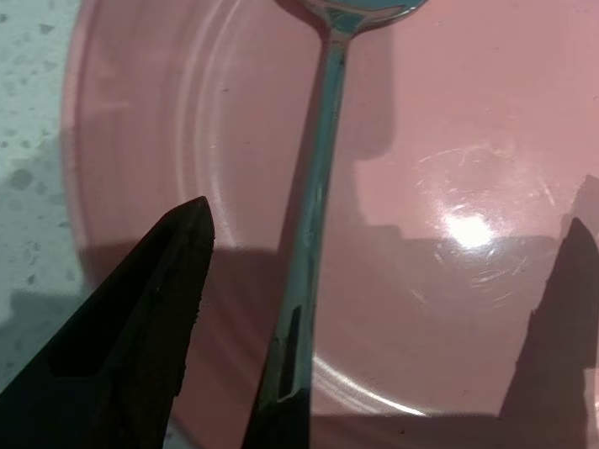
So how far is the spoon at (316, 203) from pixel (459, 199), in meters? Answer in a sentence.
The distance from the spoon at (316, 203) to pixel (459, 199) is 0.039 meters.
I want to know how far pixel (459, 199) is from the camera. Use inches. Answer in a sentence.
Measured from the camera, pixel (459, 199) is 5.4 inches away.
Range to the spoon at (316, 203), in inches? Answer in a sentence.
The spoon at (316, 203) sits 4.9 inches from the camera.
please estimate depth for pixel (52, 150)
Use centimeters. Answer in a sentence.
In camera coordinates, pixel (52, 150) has a depth of 14.9 centimeters.
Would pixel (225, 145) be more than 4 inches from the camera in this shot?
Yes.
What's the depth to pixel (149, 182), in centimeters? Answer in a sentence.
Along the camera's viewing axis, pixel (149, 182) is 13.5 centimeters out.
